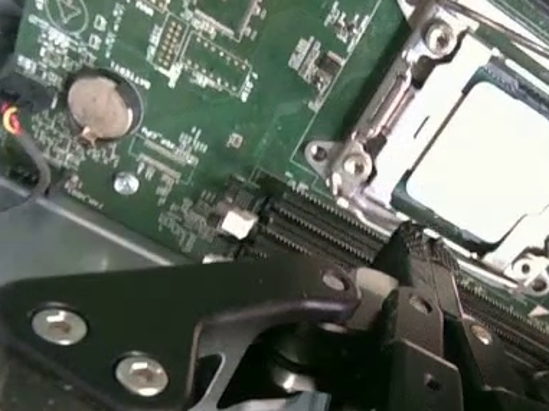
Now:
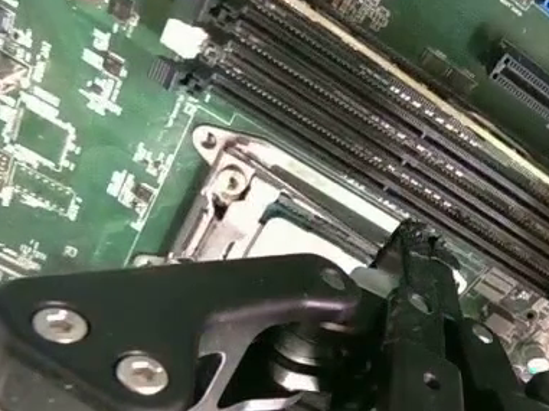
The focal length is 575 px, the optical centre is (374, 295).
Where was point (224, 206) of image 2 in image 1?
[425, 73]
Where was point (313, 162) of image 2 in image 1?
[525, 19]
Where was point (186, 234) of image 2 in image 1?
[376, 108]
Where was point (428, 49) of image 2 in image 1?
out of view
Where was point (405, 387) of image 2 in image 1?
on the gripper
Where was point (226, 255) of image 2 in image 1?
[417, 134]
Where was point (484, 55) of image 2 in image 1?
out of view
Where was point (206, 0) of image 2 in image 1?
out of view
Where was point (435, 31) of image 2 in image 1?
out of view
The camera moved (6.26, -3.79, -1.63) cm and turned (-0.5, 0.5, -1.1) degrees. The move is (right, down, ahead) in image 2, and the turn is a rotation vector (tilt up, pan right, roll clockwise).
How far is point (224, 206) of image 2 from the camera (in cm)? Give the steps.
Same point in image 1: (425, 73)
Lens distortion: small
Corrected for the turn = (425, 73) rotated by (0.5, -0.5, 1.1) degrees = (424, 68)
Disparity in x = 424 - 224 = 200 px
Pixels from centre = 424 - 374 = 50 px
Depth = (focal length * move right - pixels from centre * move ahead) / disparity = (575 * 6.26 - 50 * (-1.63)) / 200 = (3599.5 - (-81.5)) / 200 = 3681 / 200 = 18.4 cm
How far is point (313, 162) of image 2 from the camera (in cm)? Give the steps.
Same point in image 1: (525, 19)
Lens distortion: small
Corrected for the turn = (525, 19) rotated by (0.5, -0.5, 1.1) degrees = (526, 16)
Disparity in x = 526 - 313 = 213 px
Pixels from centre = 526 - 374 = 152 px
Depth = (focal length * move right - pixels from centre * move ahead) / disparity = (575 * 6.26 - 152 * (-1.63)) / 213 = (3599.5 - (-247.76)) / 213 = 3847.26 / 213 = 18.1 cm
